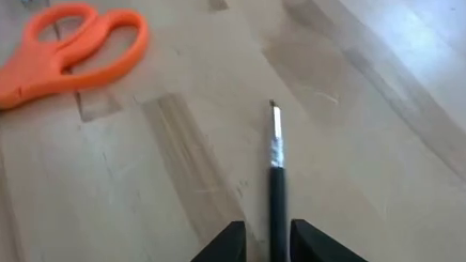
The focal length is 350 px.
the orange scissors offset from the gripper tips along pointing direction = 0.057 m
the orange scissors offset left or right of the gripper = Left by 0.101 m
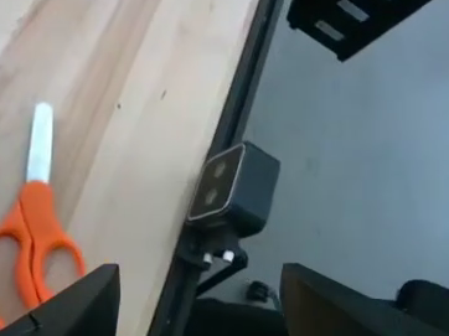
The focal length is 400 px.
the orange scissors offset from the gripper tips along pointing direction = 0.099 m
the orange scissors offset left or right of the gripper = Left by 0.083 m
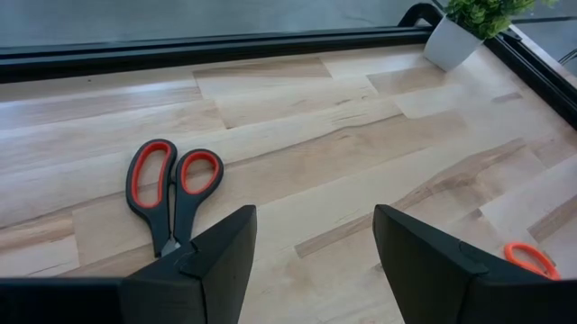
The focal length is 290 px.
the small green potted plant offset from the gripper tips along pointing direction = 0.347 m
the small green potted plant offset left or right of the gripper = Right by 0.247 m
